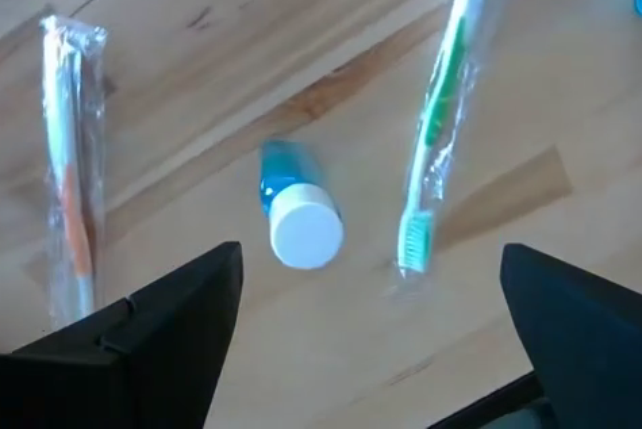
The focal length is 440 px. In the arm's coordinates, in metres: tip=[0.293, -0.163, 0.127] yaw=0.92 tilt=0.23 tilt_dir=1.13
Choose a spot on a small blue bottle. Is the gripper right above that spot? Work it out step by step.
Small blue bottle: at (298, 217)
Spot straight below the gripper: (342, 226)
Gap right in the image ~ -0.014 m
Gap up in the image ~ 0.003 m
Image right, in the arm's axes = (cos(yaw), sin(yaw)) = (cos(0.92), sin(0.92)) = (0.606, 0.796)
Image up, in the arm's axes = (-sin(yaw), cos(yaw)) = (-0.796, 0.606)
Move = gap right * image right + gap up * image up = -0.014 * (0.606, 0.796) + 0.003 * (-0.796, 0.606) = (-0.011, -0.009) m
New position = tip + move = (0.293, -0.163) + (-0.011, -0.009) = (0.282, -0.172) m
Distance to move = sqrt((-0.011)**2 + (-0.009)**2) = 0.014 m
Lined up (within 0.02 m)? 0.014 < 0.02, so yes
